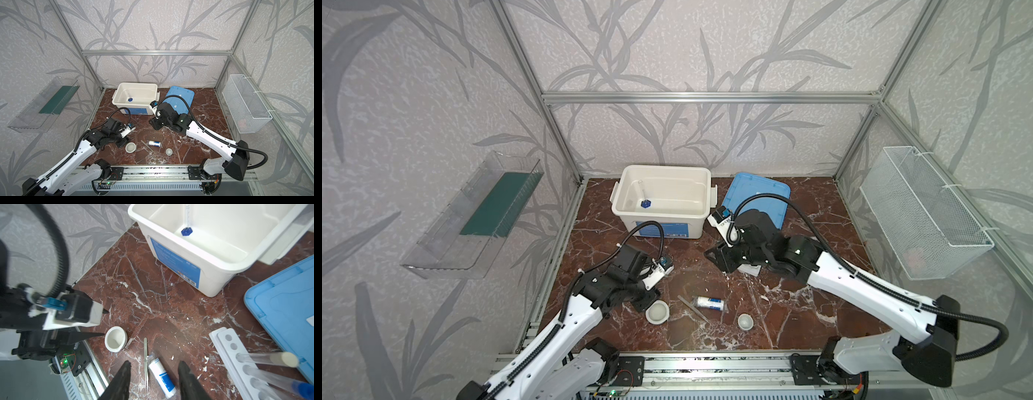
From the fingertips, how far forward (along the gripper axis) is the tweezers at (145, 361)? 15.0 centimetres
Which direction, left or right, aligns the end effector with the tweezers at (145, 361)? left
